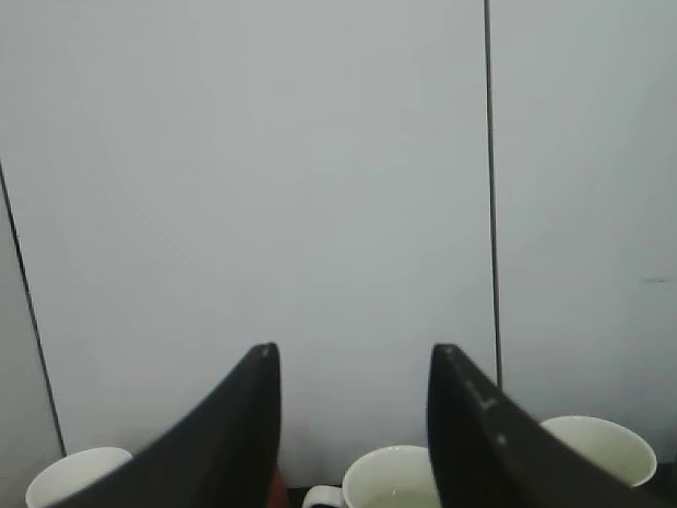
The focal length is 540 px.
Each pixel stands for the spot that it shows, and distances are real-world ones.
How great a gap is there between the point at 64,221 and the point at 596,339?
467 mm

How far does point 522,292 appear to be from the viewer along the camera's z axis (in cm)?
46.6

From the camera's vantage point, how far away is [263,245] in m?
0.454

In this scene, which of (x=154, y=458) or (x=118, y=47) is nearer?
(x=154, y=458)

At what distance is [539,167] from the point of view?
436 millimetres

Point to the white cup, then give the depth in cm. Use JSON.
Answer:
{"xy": [389, 492], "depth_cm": 39.6}

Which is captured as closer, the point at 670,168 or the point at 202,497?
the point at 202,497

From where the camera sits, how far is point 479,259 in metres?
0.457

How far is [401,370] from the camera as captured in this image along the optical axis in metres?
0.487

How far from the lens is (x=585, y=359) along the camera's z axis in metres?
0.484

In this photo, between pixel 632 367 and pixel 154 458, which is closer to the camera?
pixel 154 458

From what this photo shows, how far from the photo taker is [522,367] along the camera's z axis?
48.6cm

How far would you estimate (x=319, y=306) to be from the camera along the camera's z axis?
47.0 centimetres

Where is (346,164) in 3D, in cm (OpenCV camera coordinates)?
(0.7, -7.3, 43.4)

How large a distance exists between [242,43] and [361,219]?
0.166m

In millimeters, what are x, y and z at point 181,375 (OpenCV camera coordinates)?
(-141, 109, 490)

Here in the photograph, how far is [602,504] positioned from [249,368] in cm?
6.3

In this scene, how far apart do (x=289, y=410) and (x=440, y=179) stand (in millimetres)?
248
